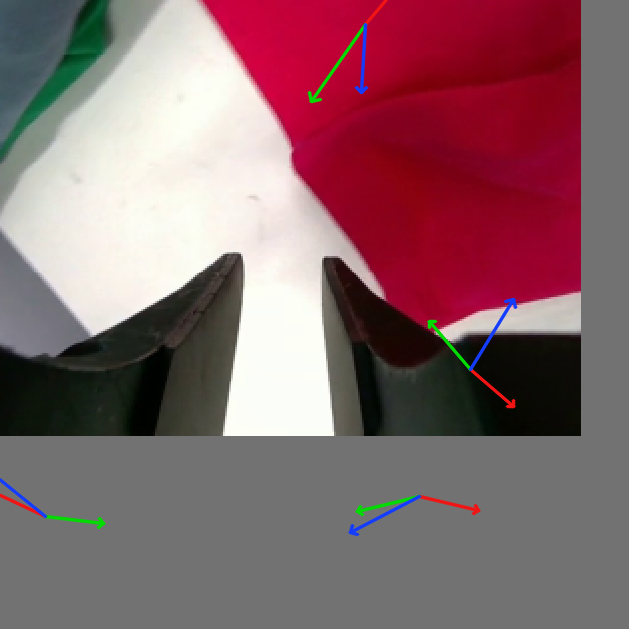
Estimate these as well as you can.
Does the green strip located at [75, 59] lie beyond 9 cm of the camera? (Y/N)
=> Y
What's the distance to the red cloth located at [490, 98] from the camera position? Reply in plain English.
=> Roughly 14.1 cm from the viewpoint.
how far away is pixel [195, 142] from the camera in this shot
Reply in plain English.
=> 20.5 cm, roughly.
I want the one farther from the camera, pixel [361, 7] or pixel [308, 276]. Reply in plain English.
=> Pixel [308, 276] sits farther back.
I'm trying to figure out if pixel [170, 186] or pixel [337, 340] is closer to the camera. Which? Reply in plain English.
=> Pixel [337, 340] is closer to the camera.
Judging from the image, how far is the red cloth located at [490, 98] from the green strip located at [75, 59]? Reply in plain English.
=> About 16.1 cm, straight-line.
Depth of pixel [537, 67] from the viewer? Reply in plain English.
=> 13.5 cm or so.
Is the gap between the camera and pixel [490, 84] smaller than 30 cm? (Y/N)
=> Y
